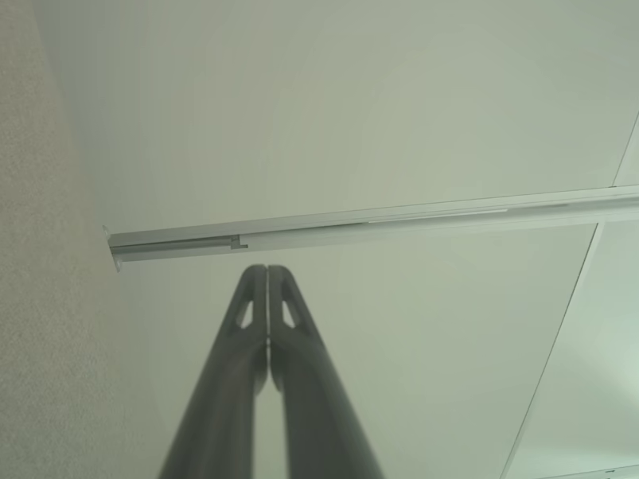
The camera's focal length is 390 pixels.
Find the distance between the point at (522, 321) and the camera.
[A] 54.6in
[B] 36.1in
[B]

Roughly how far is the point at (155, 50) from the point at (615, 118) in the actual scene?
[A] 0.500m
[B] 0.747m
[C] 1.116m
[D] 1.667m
[B]

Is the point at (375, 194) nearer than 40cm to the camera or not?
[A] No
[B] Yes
[A]

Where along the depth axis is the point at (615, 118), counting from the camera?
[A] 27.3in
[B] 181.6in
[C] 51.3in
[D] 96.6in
[A]

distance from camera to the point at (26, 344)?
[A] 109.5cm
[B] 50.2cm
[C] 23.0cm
[C]

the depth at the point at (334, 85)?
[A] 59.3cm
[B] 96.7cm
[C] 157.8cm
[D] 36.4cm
[A]

